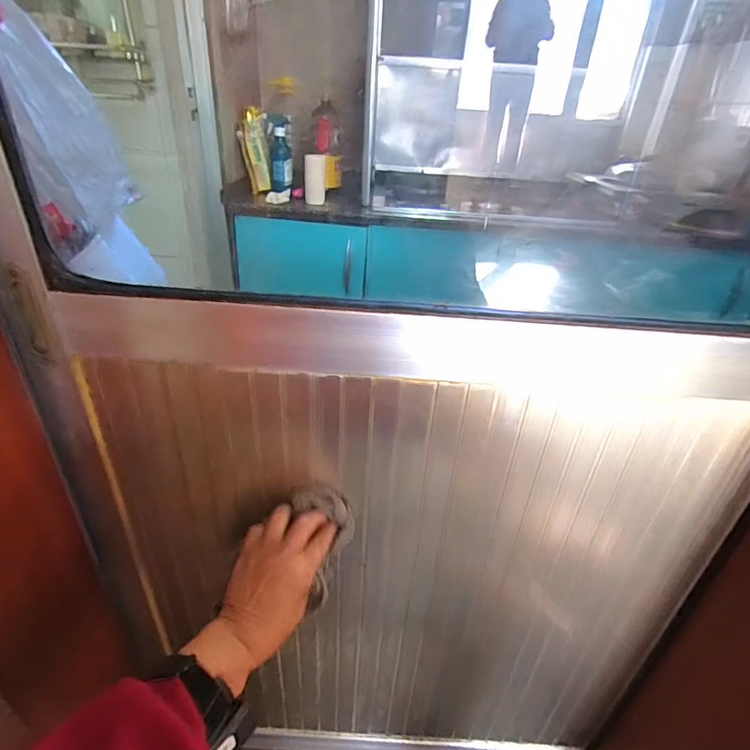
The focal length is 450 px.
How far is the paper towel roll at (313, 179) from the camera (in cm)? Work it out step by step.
Opposite edges: (315, 154), (315, 205)
Real size: about 15.7 cm
Apparent size = 205 - 154 = 51 px
Distance from the camera = focal length * real size / apparent size = 450 * 15.7 / 51 = 138.5 cm
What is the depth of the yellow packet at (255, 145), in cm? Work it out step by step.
Opposite edges: (248, 106), (258, 195)
Real size: about 27.9 cm
Apparent size = sqrt((258 - 248)^2 + (195 - 106)^2) = 90 px
Distance from the camera = focal length * real size / apparent size = 450 * 27.9 / 90 = 139.5 cm
